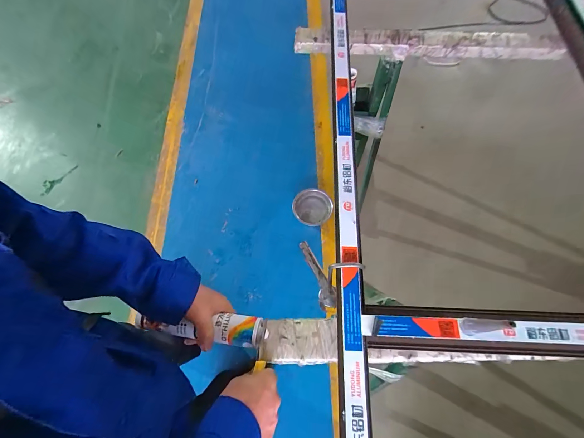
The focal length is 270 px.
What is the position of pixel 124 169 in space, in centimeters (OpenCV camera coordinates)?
(-99.4, -29.2, 161.8)

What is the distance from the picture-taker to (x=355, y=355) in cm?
39.1

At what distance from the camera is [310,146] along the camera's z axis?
178.1 centimetres

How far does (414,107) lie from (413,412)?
1.517m

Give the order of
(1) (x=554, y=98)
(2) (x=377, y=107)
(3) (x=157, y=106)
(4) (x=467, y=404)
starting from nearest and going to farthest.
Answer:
(2) (x=377, y=107) → (4) (x=467, y=404) → (1) (x=554, y=98) → (3) (x=157, y=106)

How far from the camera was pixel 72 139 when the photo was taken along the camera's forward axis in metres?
1.685

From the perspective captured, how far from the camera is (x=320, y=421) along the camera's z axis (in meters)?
1.079

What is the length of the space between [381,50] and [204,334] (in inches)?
32.82

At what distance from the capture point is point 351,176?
505mm

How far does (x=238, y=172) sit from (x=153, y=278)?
1450 mm

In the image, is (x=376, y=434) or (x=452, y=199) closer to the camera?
(x=376, y=434)

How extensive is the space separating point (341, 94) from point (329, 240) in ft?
2.818

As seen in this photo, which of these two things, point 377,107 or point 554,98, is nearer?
point 377,107

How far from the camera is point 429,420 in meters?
1.089

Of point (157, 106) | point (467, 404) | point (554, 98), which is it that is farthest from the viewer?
point (157, 106)

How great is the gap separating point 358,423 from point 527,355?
0.318m

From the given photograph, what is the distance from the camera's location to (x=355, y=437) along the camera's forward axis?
355 mm

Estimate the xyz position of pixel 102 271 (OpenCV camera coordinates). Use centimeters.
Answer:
(-25.3, 7.0, 36.5)

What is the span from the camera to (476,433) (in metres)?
1.040

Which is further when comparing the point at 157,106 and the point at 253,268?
the point at 157,106

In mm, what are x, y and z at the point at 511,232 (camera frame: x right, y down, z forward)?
(1181, 74, 1468)

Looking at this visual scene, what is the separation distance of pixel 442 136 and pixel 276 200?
1130 mm

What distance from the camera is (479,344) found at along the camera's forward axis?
0.447m
